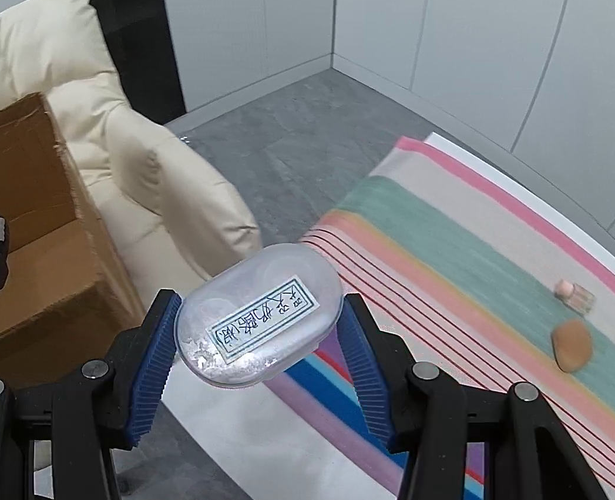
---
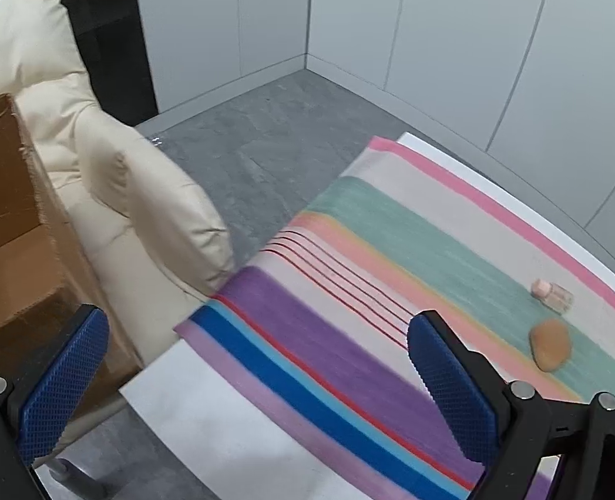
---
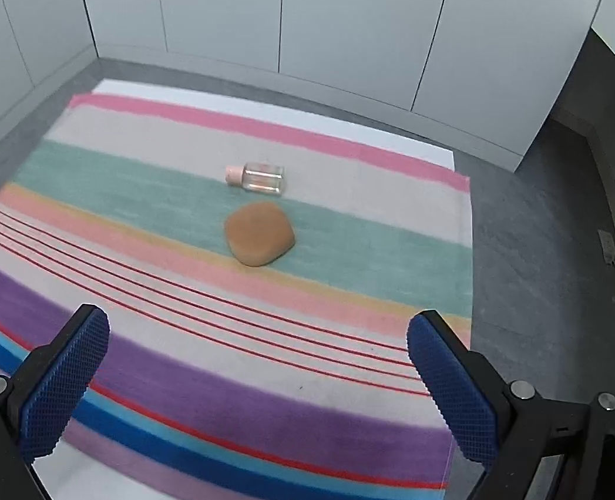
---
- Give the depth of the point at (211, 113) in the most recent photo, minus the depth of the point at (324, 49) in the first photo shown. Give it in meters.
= -0.982
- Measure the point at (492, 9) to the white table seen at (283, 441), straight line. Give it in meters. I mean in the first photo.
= 1.209
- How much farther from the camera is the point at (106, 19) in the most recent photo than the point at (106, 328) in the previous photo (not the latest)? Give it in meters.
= 0.991
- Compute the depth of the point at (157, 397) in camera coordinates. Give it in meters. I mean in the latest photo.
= 0.259
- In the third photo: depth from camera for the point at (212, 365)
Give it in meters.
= 0.281
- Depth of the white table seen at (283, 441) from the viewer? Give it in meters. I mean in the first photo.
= 0.296
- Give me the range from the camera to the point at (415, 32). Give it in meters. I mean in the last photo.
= 0.867
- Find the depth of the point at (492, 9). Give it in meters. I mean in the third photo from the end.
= 0.831
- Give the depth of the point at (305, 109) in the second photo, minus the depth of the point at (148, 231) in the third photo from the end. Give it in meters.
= 0.854
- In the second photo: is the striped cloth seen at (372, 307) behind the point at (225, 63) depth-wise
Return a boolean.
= false
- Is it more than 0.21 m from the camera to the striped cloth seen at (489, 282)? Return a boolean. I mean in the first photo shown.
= true
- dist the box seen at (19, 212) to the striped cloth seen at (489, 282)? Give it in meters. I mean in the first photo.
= 0.628
